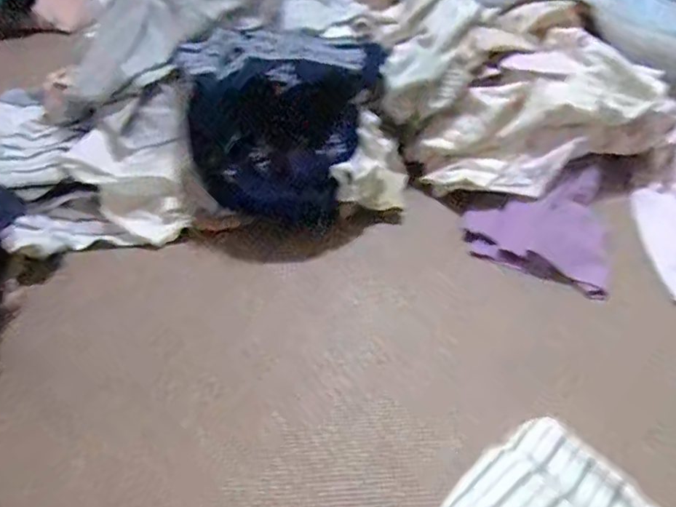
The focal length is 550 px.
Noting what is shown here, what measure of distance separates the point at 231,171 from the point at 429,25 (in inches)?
14.09

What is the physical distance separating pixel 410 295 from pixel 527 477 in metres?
0.29

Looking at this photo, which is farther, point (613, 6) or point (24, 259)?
point (613, 6)

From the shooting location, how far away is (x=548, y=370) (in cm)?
49.7

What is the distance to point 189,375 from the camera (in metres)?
0.47

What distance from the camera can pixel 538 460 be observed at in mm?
306

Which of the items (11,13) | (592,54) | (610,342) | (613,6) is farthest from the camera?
(11,13)

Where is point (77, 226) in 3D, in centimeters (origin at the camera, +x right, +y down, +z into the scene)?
(-30.9, -3.2, 64.5)

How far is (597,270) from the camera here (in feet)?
1.92

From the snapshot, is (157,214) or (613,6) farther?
(613,6)

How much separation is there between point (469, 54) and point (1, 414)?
676mm

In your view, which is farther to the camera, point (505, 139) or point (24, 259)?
point (505, 139)

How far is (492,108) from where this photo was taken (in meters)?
0.71

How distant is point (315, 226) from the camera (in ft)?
2.16

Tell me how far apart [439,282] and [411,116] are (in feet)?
0.86

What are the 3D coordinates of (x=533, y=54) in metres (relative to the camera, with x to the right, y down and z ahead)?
(0.267, -0.274, 0.750)

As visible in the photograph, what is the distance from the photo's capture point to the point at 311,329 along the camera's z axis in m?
0.53

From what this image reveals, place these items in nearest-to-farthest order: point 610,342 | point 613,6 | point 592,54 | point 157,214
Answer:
point 610,342 < point 157,214 < point 592,54 < point 613,6

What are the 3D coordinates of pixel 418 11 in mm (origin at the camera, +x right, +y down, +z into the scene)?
(119, -359, 810)

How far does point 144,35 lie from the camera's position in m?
0.76

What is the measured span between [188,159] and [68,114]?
0.696 feet

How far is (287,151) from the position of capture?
65.7 cm

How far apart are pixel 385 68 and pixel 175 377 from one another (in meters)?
0.48
